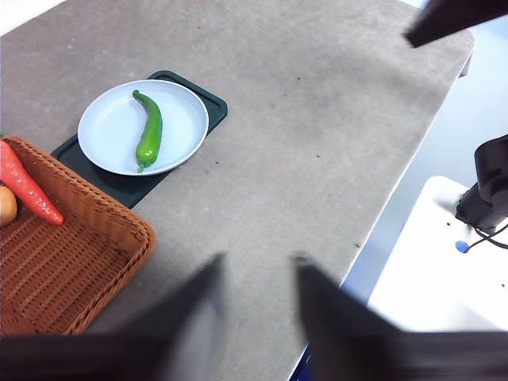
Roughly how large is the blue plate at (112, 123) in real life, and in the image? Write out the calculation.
Physical span ≈ 20.1 cm
Edges: (78, 128), (207, 128)
Span in the image = 207 - 78 = 129 px
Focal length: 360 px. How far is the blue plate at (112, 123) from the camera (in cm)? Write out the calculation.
Depth = focal length × physical span / span in the image = 360 × 20.1 / 129 = 56.1 cm
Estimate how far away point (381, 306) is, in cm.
46.5
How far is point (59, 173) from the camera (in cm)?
47.6
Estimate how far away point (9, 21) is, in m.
0.719
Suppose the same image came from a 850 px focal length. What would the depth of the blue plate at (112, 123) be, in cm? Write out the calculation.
Depth = focal length × physical span / span in the image = 850 × 20.1 / 129 = 132.4 cm
